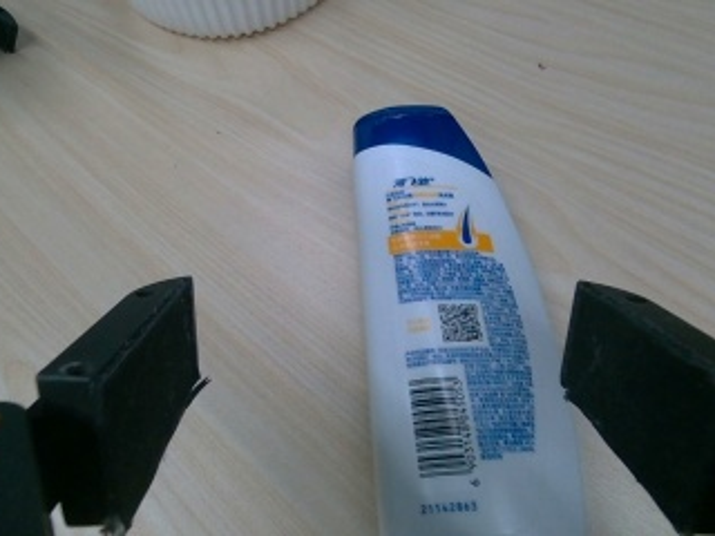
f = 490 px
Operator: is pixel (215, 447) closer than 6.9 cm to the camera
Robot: No
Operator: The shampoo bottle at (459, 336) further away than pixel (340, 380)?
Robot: No
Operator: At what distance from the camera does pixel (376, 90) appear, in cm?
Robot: 25.3 cm
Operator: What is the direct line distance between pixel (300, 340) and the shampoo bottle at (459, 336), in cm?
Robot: 6.5 cm
